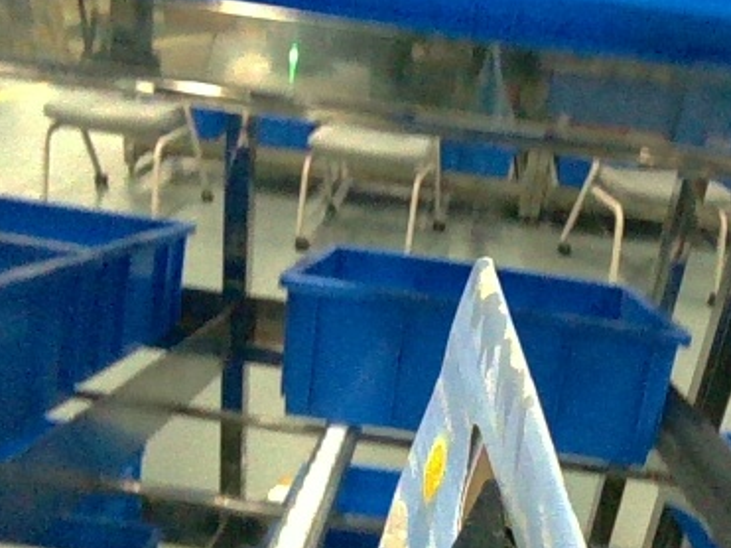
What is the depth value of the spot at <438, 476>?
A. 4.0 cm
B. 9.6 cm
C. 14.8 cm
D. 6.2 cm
C. 14.8 cm
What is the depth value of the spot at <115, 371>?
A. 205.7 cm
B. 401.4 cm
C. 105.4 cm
C. 105.4 cm
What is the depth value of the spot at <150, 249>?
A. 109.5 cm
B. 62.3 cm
A. 109.5 cm
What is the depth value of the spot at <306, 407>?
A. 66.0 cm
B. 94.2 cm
B. 94.2 cm
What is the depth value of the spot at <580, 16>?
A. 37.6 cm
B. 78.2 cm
A. 37.6 cm
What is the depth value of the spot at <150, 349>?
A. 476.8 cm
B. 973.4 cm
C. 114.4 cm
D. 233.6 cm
C. 114.4 cm
